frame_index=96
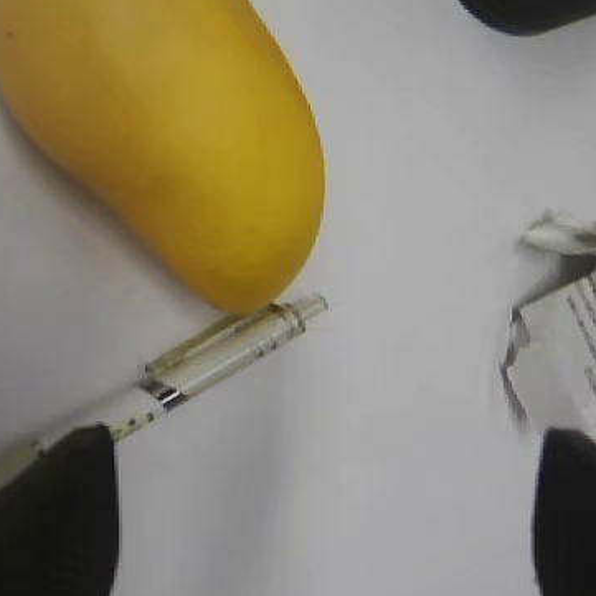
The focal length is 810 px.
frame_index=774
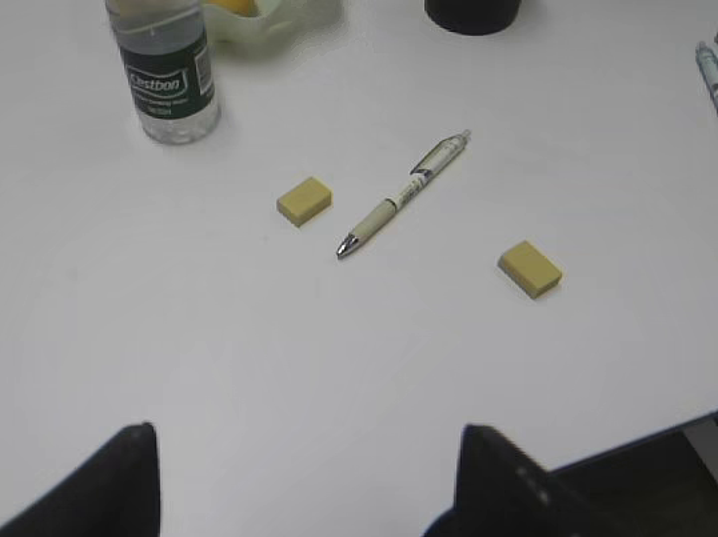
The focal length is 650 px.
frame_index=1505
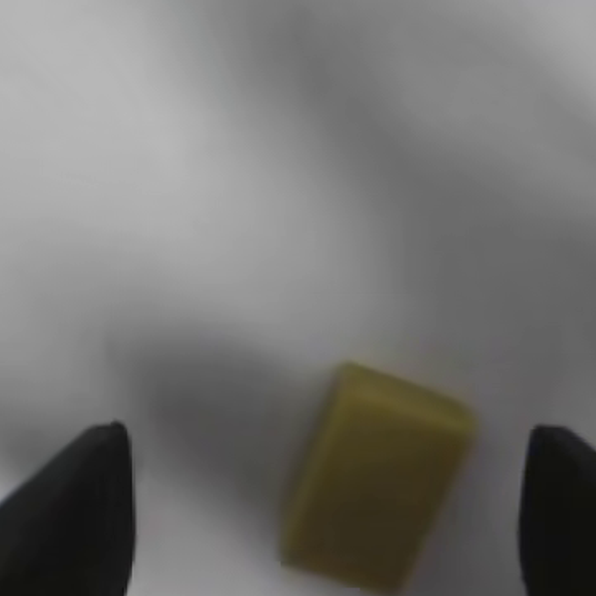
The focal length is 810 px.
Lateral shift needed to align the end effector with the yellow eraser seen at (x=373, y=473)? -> Right by 0.8 cm
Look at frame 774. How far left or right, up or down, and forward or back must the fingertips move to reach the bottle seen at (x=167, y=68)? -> Left by 8.4 cm, up by 5.6 cm, forward by 34.7 cm
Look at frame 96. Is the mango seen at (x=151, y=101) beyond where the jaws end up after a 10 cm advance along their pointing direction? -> No
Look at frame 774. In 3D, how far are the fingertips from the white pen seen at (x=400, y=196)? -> 34.2 cm
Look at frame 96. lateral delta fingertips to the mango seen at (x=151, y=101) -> Left by 3.8 cm
